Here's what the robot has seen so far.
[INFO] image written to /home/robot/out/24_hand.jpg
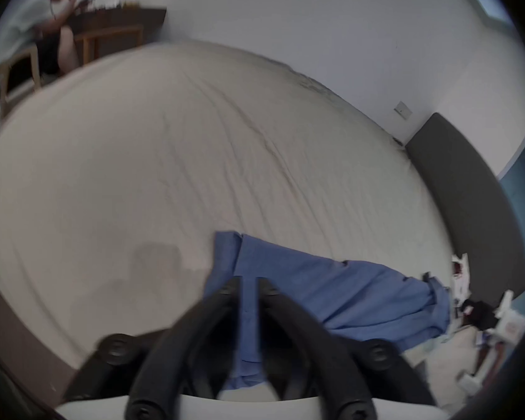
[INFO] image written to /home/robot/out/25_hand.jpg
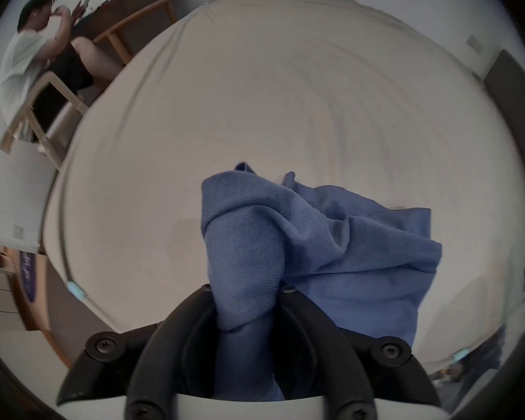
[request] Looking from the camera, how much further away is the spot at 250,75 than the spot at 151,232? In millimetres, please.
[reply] 47 mm
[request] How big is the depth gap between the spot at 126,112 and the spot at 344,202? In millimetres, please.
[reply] 62 mm
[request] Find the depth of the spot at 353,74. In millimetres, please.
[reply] 213 mm
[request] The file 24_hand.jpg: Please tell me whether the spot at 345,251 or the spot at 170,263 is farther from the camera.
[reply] the spot at 345,251
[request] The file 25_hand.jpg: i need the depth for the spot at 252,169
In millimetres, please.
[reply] 181 mm
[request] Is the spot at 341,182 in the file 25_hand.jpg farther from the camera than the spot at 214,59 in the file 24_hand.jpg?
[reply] no
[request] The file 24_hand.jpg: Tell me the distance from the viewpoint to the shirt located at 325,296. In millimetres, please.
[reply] 196 mm
